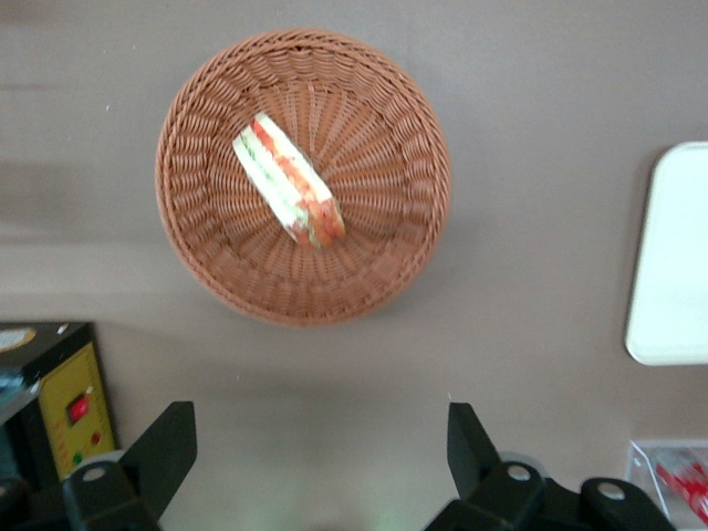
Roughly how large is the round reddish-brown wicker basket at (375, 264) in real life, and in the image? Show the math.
Real span ≈ 28.8 cm
Opposite edges: (235, 45), (369, 311)
Span in the image = √((369 − 235)² + (311 − 45)²) = 298 px
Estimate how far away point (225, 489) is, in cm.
60.6
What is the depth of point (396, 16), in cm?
43.1
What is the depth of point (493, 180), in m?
0.479
